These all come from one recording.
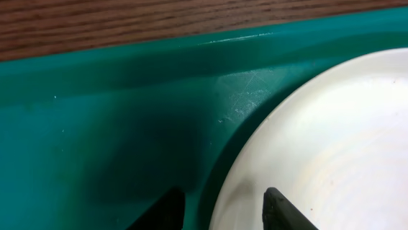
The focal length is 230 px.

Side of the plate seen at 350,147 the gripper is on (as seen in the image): left
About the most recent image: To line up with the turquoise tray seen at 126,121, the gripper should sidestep left.
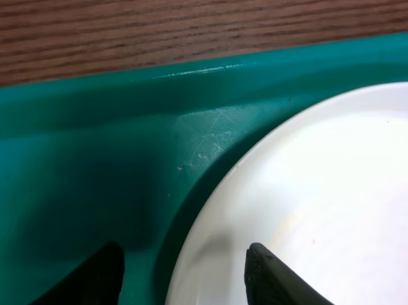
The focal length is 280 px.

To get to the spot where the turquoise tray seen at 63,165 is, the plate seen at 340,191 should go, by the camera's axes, 12 cm left, 1 cm up and 0 cm back.
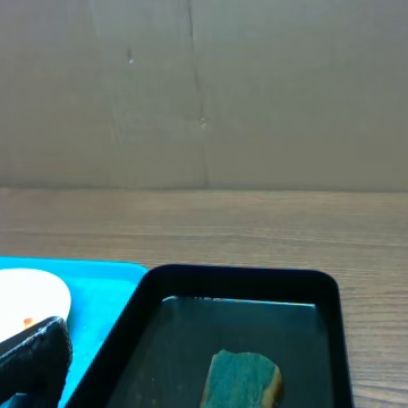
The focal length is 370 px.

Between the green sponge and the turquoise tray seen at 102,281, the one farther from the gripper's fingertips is the turquoise tray.
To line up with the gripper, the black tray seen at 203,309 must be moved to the right in this image.
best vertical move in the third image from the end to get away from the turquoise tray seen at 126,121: down
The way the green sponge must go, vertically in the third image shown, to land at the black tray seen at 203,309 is up.
